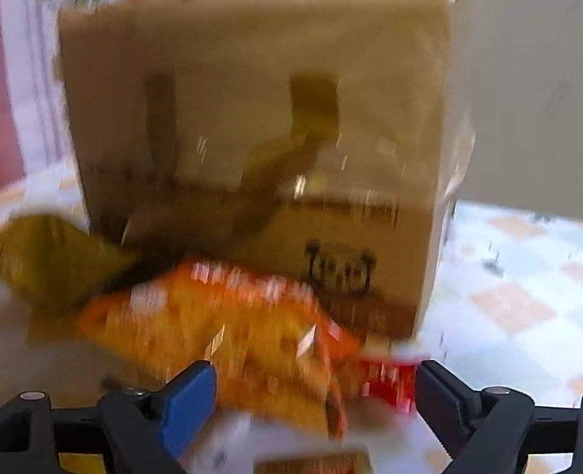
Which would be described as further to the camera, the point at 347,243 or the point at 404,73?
the point at 347,243

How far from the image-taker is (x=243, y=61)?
25.3cm

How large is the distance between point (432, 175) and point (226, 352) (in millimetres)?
139

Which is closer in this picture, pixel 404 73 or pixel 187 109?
pixel 404 73

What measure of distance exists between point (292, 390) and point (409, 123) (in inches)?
5.66

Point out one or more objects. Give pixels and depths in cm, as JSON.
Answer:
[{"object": "orange snack bag", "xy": [224, 323], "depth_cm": 21.5}, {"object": "yellow bag", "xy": [48, 260], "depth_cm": 31.5}, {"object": "small orange packet", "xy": [309, 473], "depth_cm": 21.3}, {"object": "red packet", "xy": [388, 378], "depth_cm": 25.2}]

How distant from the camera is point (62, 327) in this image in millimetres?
328

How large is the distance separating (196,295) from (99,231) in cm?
20.8

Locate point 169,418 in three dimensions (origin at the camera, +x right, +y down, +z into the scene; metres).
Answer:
(-0.027, 0.039, 0.094)

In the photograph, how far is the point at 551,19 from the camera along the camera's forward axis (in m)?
1.140

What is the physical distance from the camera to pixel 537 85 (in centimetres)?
125.2

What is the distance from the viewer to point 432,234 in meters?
0.261

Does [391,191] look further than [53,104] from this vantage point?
No

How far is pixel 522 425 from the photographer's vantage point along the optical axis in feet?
0.238

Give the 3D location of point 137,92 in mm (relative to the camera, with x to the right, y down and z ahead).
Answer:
(-107, -100, 298)

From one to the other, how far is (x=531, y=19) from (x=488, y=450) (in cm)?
147.6

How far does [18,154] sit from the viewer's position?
66.5 cm

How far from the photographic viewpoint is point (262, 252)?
31.3cm
